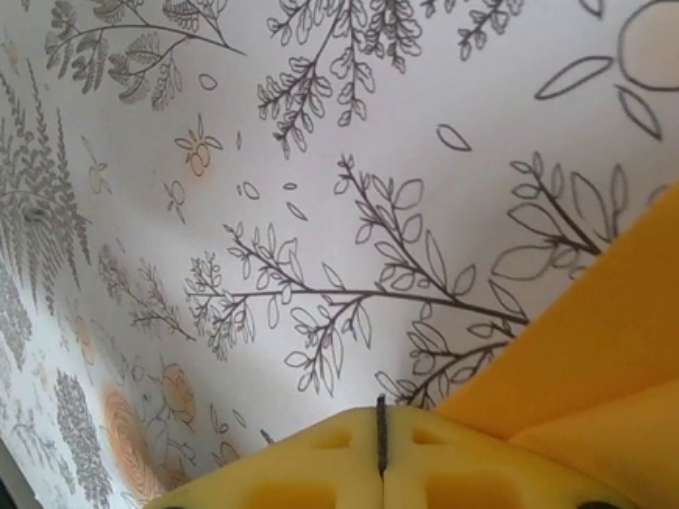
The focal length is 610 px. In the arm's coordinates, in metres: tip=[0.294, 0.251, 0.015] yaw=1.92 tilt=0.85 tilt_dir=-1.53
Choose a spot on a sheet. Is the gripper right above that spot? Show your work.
Sheet: at (267, 117)
Going straight down, the gripper lands at: (403, 424)
Error right in the picture: about -0.031 m
Error up in the picture: about 0.046 m
Picture right, in the arm's axes = (cos(yaw), sin(yaw)) = (cos(1.92), sin(1.92)) = (-0.342, 0.940)
Picture up, in the arm's axes = (-sin(yaw), cos(yaw)) = (-0.940, -0.342)
Move = error right * picture right + error up * picture up = -0.031 * (-0.342, 0.940) + 0.046 * (-0.940, -0.342) = (-0.033, -0.045) m
Goal = tip + move = (0.294, 0.251) + (-0.033, -0.045) = (0.261, 0.206) m
Distance to move = sqrt((-0.033)^2 + (-0.045)^2) = 0.056 m
Lined up (within 0.02 m)? 0.056 >= 0.02, so no
